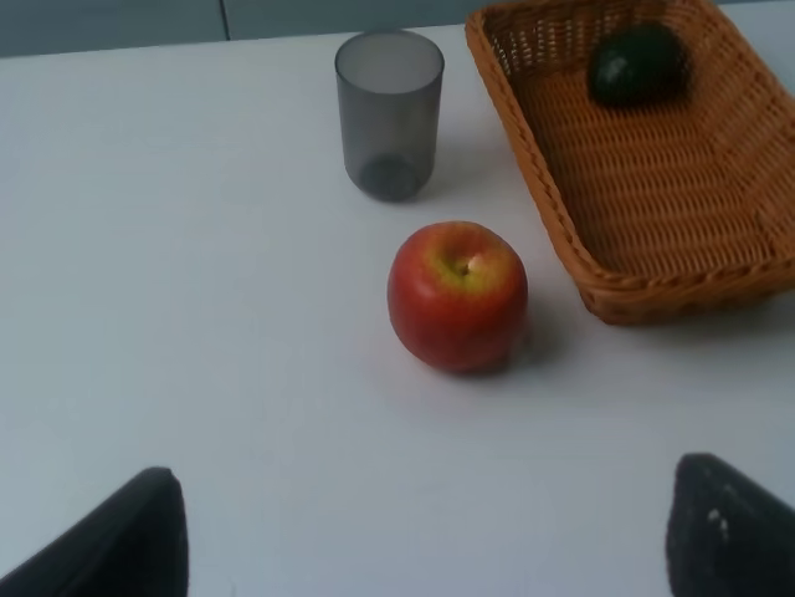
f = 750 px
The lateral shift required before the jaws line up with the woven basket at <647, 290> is 12.4 cm to the right.
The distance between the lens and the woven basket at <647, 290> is 39.1 cm.
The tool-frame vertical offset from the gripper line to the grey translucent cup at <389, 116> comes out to 0.1 cm up.
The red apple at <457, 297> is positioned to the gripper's right.
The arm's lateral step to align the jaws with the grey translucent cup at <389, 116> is 1.1 cm to the left.
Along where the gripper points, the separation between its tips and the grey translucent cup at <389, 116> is 35.8 cm.
